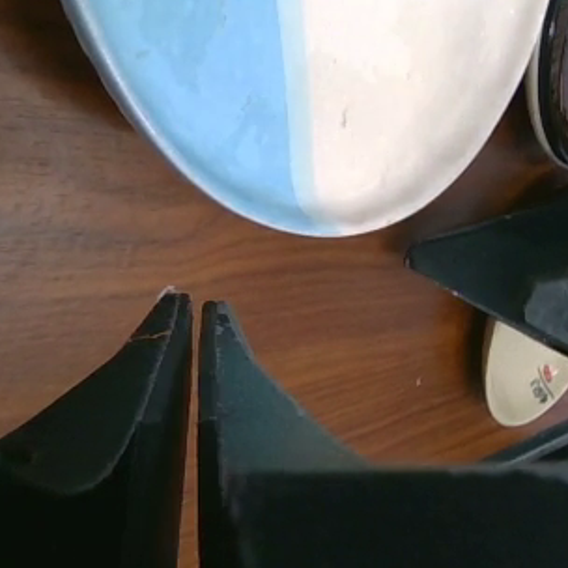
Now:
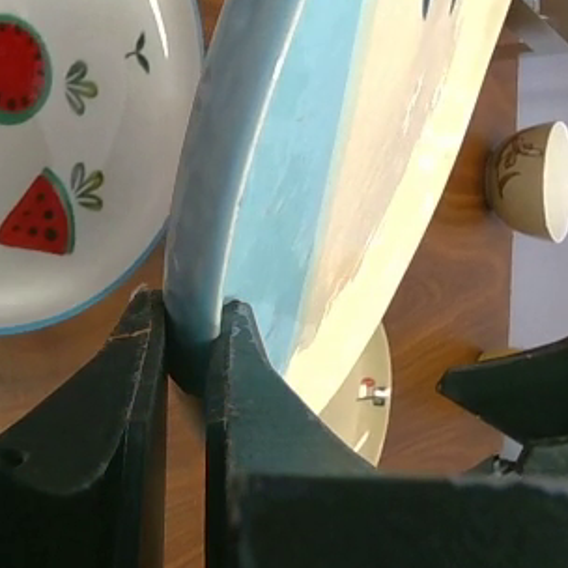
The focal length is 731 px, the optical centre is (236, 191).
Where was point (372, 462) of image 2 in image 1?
on the gripper
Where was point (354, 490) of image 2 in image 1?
on the gripper
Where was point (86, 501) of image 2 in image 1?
on the gripper
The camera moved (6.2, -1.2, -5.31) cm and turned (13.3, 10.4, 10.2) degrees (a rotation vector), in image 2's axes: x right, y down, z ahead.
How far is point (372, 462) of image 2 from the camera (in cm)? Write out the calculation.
In image 1: it moves with the camera, so can't triangulate
Depth ≈ 3.4 cm
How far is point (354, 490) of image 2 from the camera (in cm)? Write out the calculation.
In image 1: it moves with the camera, so can't triangulate
Depth ≈ 3.3 cm
